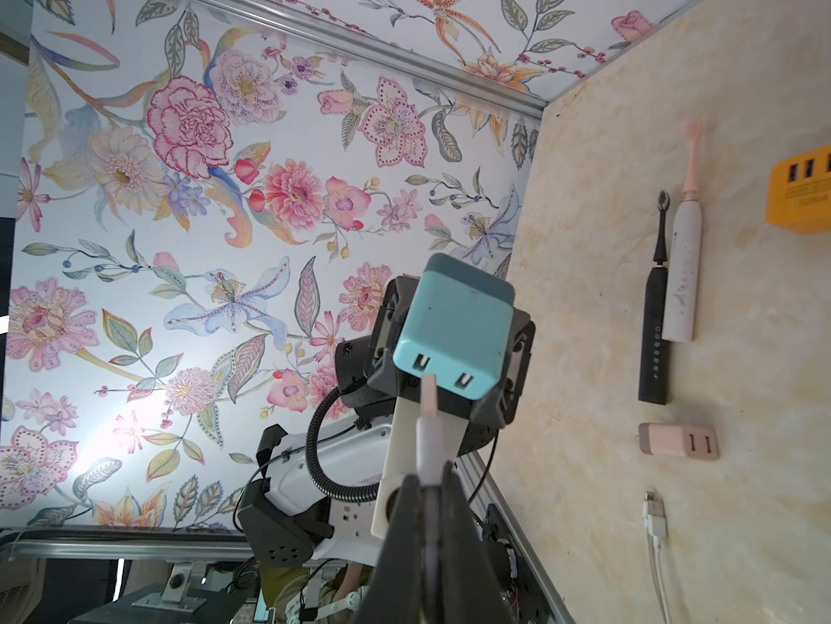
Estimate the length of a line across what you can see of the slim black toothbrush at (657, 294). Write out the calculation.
Physical span ≈ 21.3 cm
Endpoints: (652, 402), (663, 190)
Apparent span = sqrt((663 - 652)^2 + (402 - 190)^2) = 212 px
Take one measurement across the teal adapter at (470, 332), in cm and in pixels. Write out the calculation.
Physical span ≈ 3.9 cm
Endpoints: (409, 307), (505, 347)
Apparent span = sqrt((505 - 409)^2 + (347 - 307)^2) = 104 px
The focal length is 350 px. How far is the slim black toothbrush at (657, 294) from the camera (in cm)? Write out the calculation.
Depth = focal length * physical span / apparent span = 350 * 21.3 / 212 = 35.2 cm
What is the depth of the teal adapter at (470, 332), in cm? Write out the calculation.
Depth = focal length * physical span / apparent span = 350 * 3.9 / 104 = 13.1 cm
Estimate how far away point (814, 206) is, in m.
0.244
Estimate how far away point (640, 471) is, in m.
0.374
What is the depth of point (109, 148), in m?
0.646
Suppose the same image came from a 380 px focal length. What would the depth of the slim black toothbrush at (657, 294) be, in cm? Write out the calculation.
Depth = focal length * physical span / apparent span = 380 * 21.3 / 212 = 38.2 cm
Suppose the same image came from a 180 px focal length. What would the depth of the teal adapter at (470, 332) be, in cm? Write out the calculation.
Depth = focal length * physical span / apparent span = 180 * 3.9 / 104 = 6.8 cm
